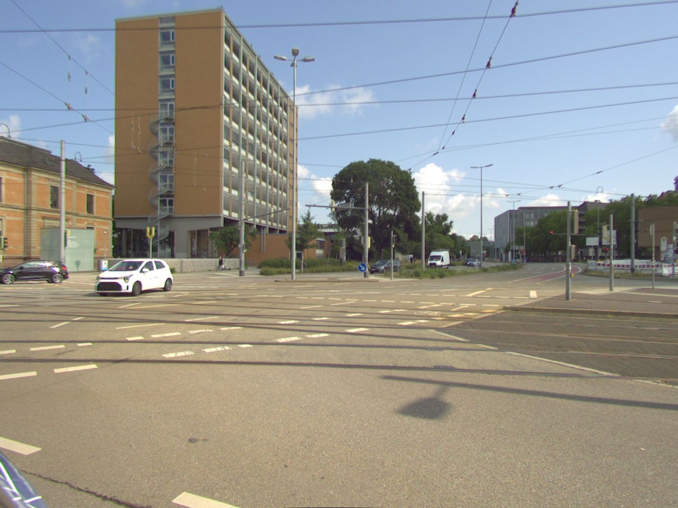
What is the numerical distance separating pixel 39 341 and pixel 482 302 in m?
12.8

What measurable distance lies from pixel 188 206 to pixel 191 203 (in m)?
0.59

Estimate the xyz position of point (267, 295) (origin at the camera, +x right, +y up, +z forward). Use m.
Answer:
(-2.94, -1.67, 17.42)

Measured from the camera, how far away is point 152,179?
64.3m

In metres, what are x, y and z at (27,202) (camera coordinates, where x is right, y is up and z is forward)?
(-32.38, 5.23, 43.59)

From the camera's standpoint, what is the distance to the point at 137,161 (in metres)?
64.9

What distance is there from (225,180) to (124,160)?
17.0 metres

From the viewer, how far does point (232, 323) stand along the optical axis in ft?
33.0

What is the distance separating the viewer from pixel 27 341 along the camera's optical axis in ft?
25.7

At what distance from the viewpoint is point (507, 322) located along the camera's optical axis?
10250 millimetres

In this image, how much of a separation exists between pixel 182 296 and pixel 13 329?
7930 millimetres

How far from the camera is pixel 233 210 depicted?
217ft

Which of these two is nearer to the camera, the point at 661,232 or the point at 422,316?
the point at 422,316

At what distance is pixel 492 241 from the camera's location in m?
46.9

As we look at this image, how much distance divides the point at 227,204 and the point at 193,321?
181 ft

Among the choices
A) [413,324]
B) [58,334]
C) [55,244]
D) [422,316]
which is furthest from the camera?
[55,244]

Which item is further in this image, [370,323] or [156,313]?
[156,313]

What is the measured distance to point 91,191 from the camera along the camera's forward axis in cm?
5225

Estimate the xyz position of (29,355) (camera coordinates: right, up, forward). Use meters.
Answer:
(-4.92, -1.57, 6.66)

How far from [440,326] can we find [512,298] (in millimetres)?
8062

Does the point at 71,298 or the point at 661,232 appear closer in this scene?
the point at 71,298

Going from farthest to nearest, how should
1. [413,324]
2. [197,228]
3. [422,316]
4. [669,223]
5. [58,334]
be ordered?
1. [197,228]
2. [669,223]
3. [422,316]
4. [413,324]
5. [58,334]

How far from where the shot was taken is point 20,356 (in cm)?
661
